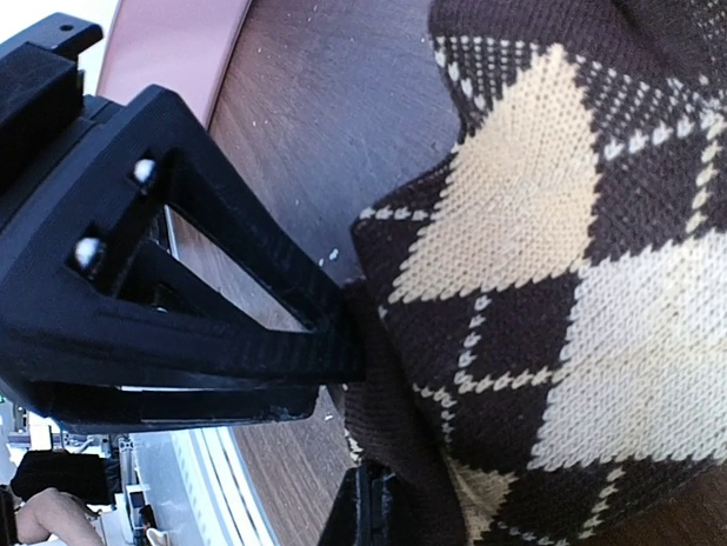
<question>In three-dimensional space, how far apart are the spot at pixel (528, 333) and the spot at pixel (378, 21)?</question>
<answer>I'd say 10.7 cm.</answer>
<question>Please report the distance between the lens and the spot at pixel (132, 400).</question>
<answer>The depth is 9.0 cm.</answer>
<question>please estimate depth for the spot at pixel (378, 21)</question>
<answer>Around 11.2 cm.</answer>
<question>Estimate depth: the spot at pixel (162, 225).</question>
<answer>Roughly 33.9 cm.</answer>
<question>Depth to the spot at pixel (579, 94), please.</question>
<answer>Maybe 5.0 cm.</answer>
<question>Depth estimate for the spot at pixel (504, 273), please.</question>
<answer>Depth: 6.7 cm.</answer>
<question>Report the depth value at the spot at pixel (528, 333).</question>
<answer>It's roughly 6.3 cm from the lens.</answer>
